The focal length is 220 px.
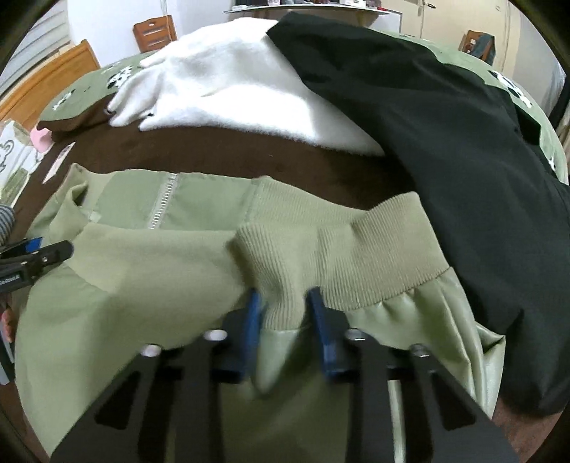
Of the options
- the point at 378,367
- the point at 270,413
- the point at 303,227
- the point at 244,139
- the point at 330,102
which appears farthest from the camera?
the point at 244,139

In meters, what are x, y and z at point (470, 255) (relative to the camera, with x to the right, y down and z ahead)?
(0.132, 0.013, 0.114)

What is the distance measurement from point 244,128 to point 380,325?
25.9 centimetres

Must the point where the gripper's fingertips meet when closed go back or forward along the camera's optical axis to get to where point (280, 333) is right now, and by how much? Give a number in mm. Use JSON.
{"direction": "back", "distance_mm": 23}

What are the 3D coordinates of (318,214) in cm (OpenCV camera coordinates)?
(2.3, -1.5, 14.6)

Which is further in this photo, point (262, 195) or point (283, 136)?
point (283, 136)

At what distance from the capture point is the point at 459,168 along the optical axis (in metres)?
0.13

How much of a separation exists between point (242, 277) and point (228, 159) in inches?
5.97

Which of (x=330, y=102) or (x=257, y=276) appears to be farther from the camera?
(x=330, y=102)

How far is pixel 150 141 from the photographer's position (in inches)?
10.95

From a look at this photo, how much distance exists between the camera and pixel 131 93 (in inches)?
12.73

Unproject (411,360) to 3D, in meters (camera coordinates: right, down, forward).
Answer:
(0.046, 0.044, 0.060)

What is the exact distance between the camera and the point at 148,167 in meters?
0.24

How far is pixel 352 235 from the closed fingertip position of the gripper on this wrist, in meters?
0.06

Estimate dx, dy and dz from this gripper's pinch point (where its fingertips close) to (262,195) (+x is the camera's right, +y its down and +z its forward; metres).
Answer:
(-0.016, -0.065, 0.018)

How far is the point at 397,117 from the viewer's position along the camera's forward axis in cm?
15.0

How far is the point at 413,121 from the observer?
0.15 meters

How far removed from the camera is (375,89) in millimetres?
175

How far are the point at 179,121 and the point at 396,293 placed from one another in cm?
35.8

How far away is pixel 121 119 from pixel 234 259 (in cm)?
50.8

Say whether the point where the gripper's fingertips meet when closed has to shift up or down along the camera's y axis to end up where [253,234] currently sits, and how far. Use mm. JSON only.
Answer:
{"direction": "up", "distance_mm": 38}

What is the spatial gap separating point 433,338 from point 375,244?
0.07 meters

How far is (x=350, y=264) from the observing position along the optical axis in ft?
0.41

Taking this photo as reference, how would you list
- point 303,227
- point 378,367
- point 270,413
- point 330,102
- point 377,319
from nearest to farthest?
1. point 378,367
2. point 270,413
3. point 377,319
4. point 303,227
5. point 330,102

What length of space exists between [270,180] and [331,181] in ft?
0.23

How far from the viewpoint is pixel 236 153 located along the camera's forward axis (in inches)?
9.01

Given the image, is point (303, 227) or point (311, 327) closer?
point (311, 327)
